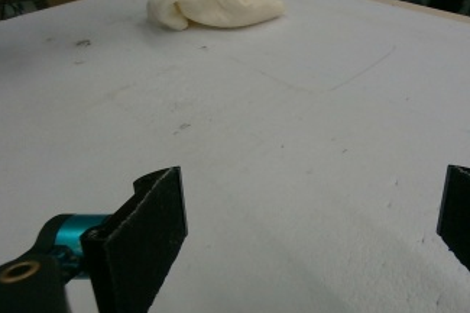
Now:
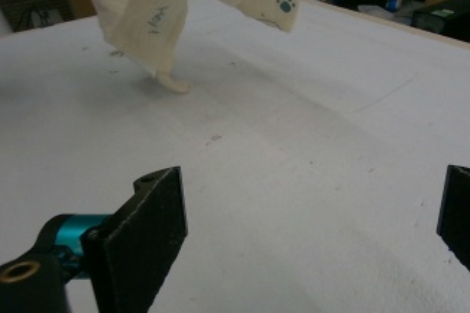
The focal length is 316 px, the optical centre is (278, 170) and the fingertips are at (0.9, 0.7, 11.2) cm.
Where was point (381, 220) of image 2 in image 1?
[353, 203]
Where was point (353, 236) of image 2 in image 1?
[324, 221]
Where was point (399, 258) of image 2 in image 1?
[371, 241]
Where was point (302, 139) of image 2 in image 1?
[274, 123]
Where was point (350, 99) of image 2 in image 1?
[325, 77]
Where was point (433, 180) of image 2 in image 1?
[408, 157]
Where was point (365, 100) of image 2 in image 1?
[340, 78]
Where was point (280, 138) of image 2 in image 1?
[251, 123]
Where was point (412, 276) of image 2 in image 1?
[384, 259]
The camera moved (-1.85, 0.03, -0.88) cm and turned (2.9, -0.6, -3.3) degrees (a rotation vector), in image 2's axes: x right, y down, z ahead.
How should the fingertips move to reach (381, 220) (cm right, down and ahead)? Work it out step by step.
Match in image 1: (353, 203)
Lens distortion: small
With the camera's turn undone = (353, 203) rotated by (-2.9, 0.6, 3.3) degrees = (355, 224)
Parallax in x = 355 - 381 = -26 px
Pixels from centre = 355 - 278 = 77 px
Depth = (focal length × move right - pixels from centre × move ahead) / parallax = (316 × (-1.85) - 77 × (-0.88)) / (-26) = (-584.6 - (-67.76)) / (-26) = -516.84 / (-26) = 19.9 cm
Right of the camera = (x - centre x) × depth / focal length = (381 - 278) × 19.9 / 316 = 6.5 cm
Down from the camera = (y - centre y) × depth / focal length = (220 - 170) × 19.9 / 316 = 3.1 cm
From the fingertips = (right, down, depth) - fingertips = (6.5, 3.1, 19.9) - (0.9, 0.7, 11.2) = (5.6, 2.4, 8.7) cm
Between the fingers? no
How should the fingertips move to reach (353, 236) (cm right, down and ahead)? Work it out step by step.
Match in image 1: (324, 221)
Lens distortion: small
With the camera's turn undone = (324, 221) rotated by (-2.9, 0.6, 3.3) degrees = (324, 240)
Parallax in x = 324 - 353 = -29 px
Pixels from centre = 324 - 278 = 46 px
Depth = (focal length × move right - pixels from centre × move ahead) / parallax = (316 × (-1.85) - 46 × (-0.88)) / (-29) = (-584.6 - (-40.48)) / (-29) = -544.12 / (-29) = 18.8 cm
Right of the camera = (x - centre x) × depth / focal length = (353 - 278) × 18.8 / 316 = 4.5 cm
Down from the camera = (y - centre y) × depth / focal length = (236 - 170) × 18.8 / 316 = 3.9 cm
From the fingertips = (right, down, depth) - fingertips = (4.5, 3.9, 18.8) - (0.9, 0.7, 11.2) = (3.6, 3.2, 7.6) cm
Between the fingers? no
